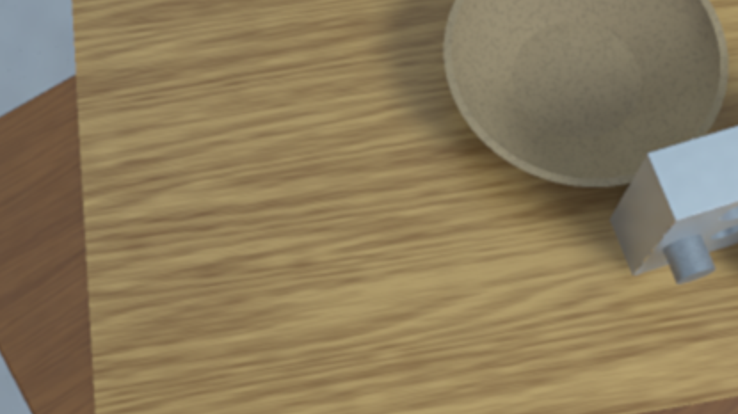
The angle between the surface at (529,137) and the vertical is 53 deg.
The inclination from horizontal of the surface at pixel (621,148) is 37 deg.
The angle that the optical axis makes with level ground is 72 deg.
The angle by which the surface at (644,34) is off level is 35 deg.
